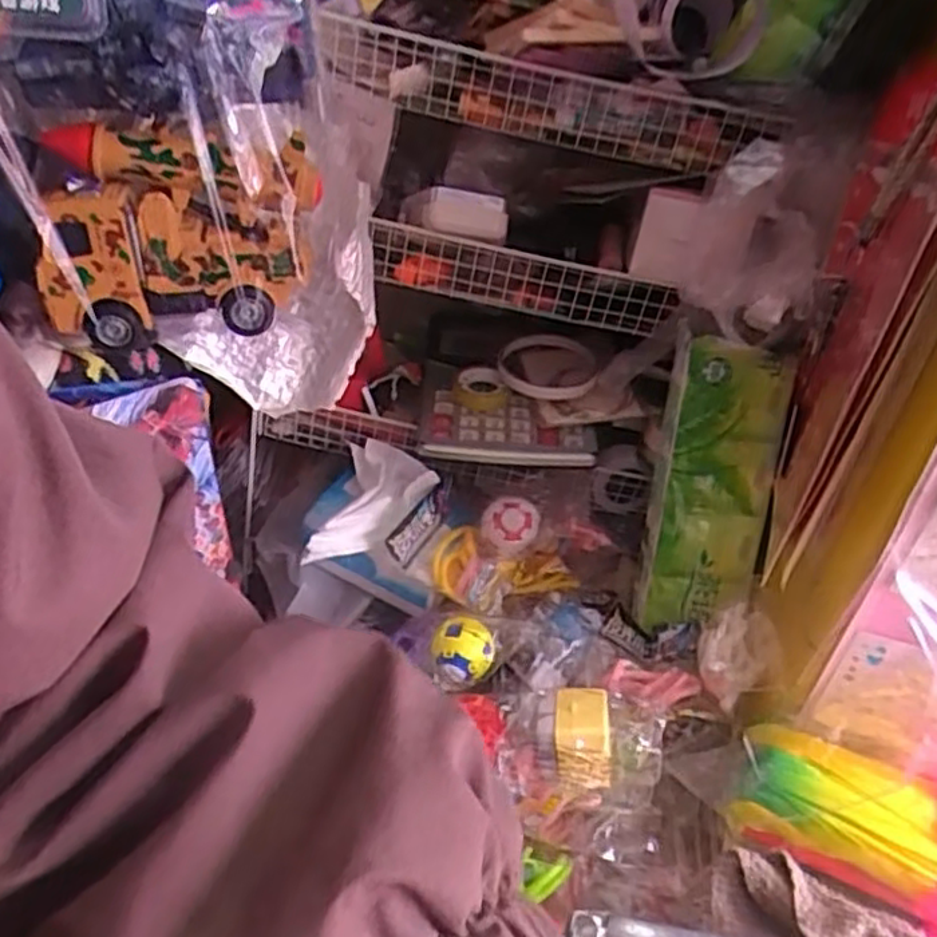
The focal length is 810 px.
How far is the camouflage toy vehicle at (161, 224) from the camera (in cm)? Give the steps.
Edges: (41, 197), (321, 197)
Real size: about 15.9 cm
Size in the image = 321 - 41 = 280 px
Depth = focal length * real size / size in the image = 810 * 15.9 / 280 = 46.0 cm
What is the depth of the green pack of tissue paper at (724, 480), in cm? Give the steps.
Edges: (718, 335), (660, 628)
Real size: about 21.0 cm
Size in the image = sqrt((718 - 660)^2 + (628 - 335)^2) = 299 px
Depth = focal length * real size / size in the image = 810 * 21.0 / 299 = 56.9 cm
